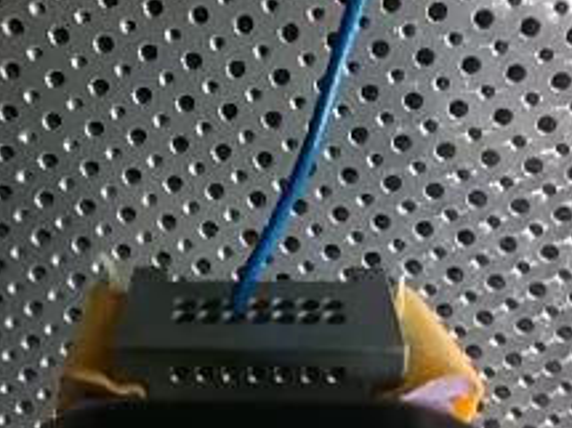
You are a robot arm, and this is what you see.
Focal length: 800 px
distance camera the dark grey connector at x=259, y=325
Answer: Its depth is about 0.114m.
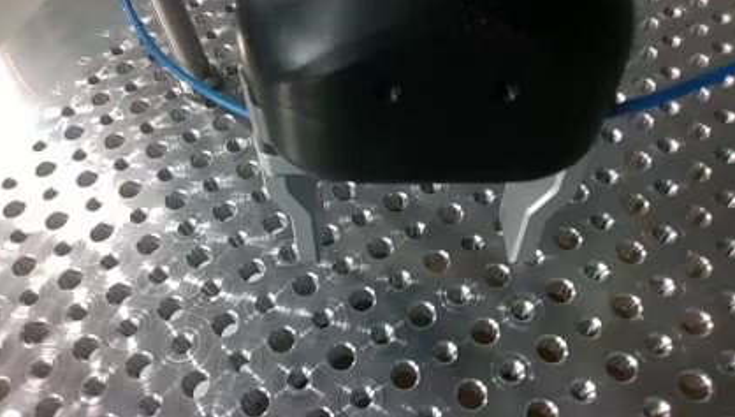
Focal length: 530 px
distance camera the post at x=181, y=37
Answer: Its depth is about 0.214m.
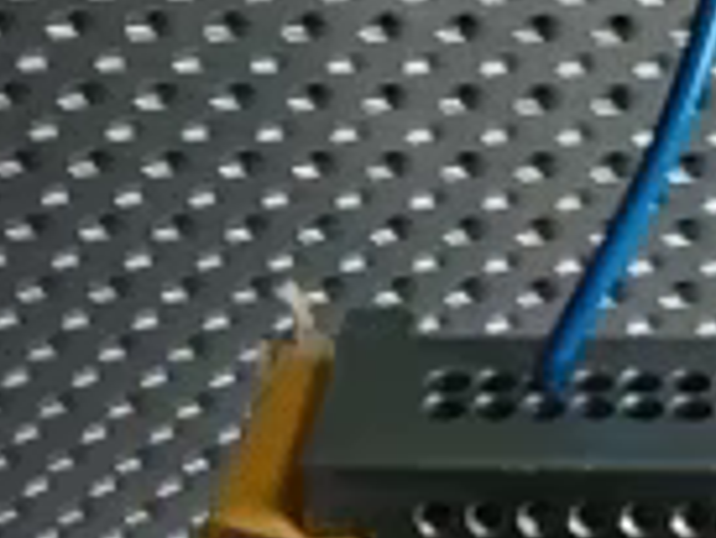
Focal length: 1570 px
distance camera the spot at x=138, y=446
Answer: Its depth is about 0.486m.
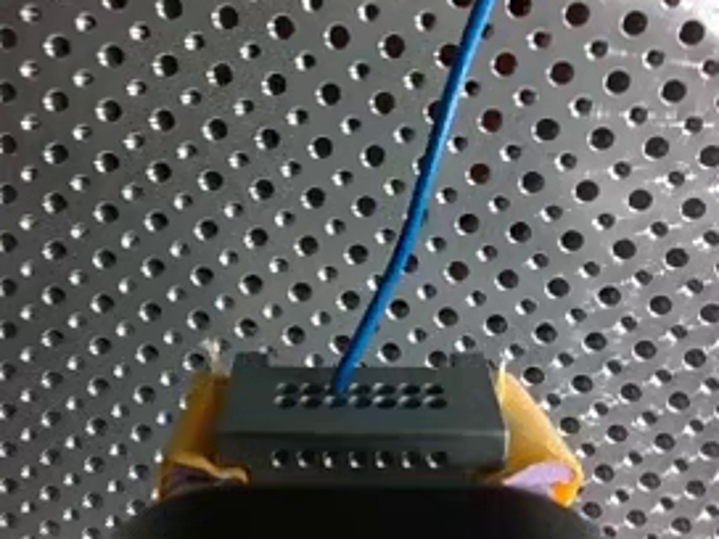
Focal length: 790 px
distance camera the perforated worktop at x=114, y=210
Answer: Its depth is about 0.318m.
